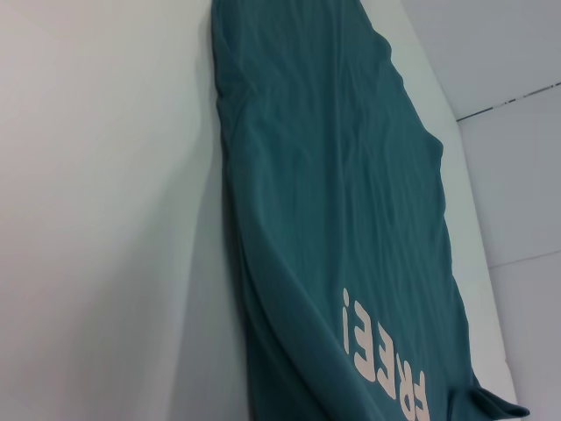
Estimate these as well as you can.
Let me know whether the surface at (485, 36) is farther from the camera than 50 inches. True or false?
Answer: false
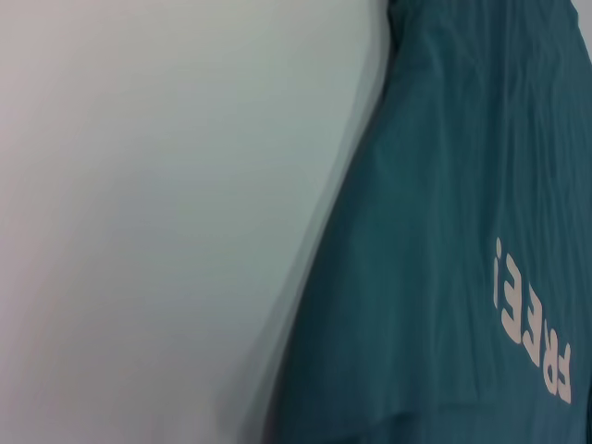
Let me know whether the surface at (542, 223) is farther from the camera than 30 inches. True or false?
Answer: false
